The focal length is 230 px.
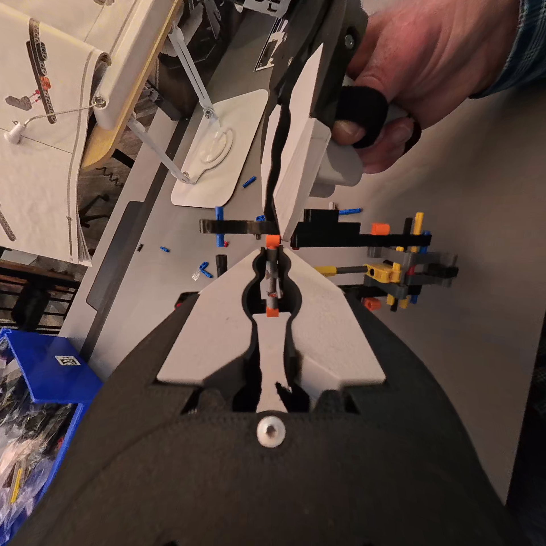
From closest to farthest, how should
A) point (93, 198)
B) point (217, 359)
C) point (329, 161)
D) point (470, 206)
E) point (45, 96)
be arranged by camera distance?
point (217, 359), point (329, 161), point (470, 206), point (45, 96), point (93, 198)

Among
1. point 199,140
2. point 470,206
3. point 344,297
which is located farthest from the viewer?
point 199,140

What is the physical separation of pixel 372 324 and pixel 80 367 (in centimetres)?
54.2

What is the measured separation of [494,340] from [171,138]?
647mm

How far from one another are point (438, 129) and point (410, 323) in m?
0.198

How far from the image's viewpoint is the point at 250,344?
0.073 metres

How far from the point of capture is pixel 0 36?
210 millimetres

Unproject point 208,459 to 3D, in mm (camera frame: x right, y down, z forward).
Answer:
(-13, 37, 45)

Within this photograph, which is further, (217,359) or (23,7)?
(23,7)

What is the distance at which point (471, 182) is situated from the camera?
206mm

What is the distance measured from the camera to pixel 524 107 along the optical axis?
0.200m

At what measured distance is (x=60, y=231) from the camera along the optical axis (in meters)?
0.267

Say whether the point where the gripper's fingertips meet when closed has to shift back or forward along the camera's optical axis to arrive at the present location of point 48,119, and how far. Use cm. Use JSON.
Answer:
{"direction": "forward", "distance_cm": 7.8}

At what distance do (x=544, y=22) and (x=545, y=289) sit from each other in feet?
0.548

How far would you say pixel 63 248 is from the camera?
0.278 metres

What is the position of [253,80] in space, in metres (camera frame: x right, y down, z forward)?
(-0.037, -0.356, 0.425)

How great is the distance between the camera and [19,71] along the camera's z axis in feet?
0.711

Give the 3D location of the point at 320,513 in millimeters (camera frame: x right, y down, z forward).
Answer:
(8, 41, 39)

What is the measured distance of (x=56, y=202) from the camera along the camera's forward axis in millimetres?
252

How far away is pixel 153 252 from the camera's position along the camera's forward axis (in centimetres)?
43.9

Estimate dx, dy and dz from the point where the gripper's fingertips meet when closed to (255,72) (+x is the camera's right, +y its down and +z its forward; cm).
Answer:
(-3.2, -35.7, 27.5)

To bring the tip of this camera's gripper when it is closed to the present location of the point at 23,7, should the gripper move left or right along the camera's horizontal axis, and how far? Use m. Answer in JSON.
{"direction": "left", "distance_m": 0.250}

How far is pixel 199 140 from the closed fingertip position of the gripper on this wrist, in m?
0.418

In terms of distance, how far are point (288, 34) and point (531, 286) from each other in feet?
0.829

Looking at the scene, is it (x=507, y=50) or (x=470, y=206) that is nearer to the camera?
(x=507, y=50)

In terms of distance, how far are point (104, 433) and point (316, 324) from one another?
0.207 feet

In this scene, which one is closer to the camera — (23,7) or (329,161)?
(329,161)
